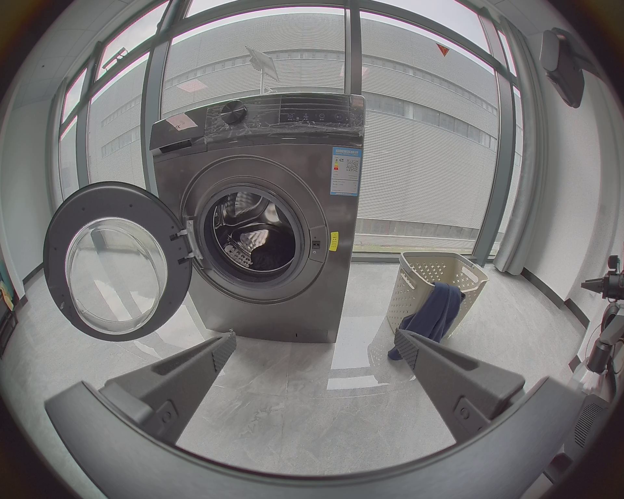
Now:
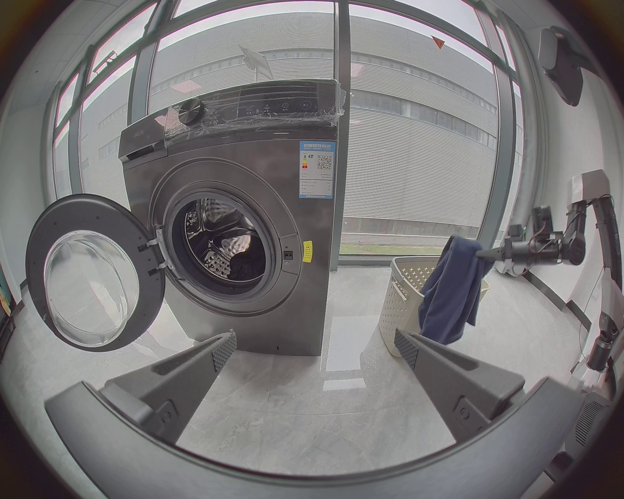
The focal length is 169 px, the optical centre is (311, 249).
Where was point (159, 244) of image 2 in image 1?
[189, 235]
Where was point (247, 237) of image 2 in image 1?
[264, 232]
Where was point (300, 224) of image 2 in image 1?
[328, 217]
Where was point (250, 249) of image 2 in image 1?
[268, 243]
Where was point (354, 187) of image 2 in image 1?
[362, 188]
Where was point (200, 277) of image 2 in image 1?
[226, 267]
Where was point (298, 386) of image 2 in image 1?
[315, 371]
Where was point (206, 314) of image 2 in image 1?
[229, 303]
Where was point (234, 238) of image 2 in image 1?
[251, 233]
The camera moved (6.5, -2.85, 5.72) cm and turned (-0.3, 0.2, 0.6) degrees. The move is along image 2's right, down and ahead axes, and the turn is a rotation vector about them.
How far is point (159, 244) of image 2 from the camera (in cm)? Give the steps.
Same point in image 1: (189, 235)
Lens distortion: too large to triangulate
Estimated depth ≈ 39.6 cm
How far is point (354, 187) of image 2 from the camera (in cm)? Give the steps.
Same point in image 1: (362, 188)
Lens distortion: small
Corrected for the turn = (362, 188) rotated by (0.3, -0.2, -0.6) degrees = (361, 187)
Parallax in x = 361 - 354 = 7 px, too small to triangulate
Estimated depth ≈ 106.9 cm
